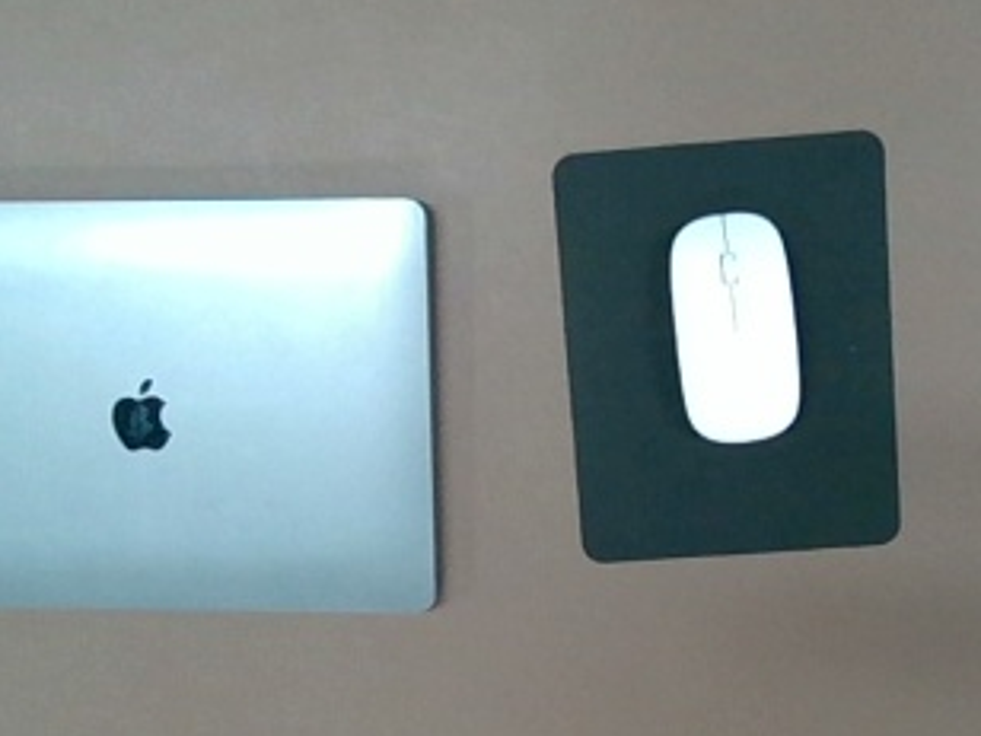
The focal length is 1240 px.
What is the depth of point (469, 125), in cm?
61.5
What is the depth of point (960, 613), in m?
0.644
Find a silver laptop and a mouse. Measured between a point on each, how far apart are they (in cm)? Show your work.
Silver laptop: at (128, 403), depth ≈ 63.4 cm
Mouse: at (727, 259), depth ≈ 59.9 cm
Offset in the image plane ≈ 31.2 cm
Depth offset = 63.4 − 59.9 = 3.5 cm
Straight-line distance = √(offset in the image plane² + depth offset²) = √(31.2² + 3.5²) = 31.4 cm
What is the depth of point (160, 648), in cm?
66.1
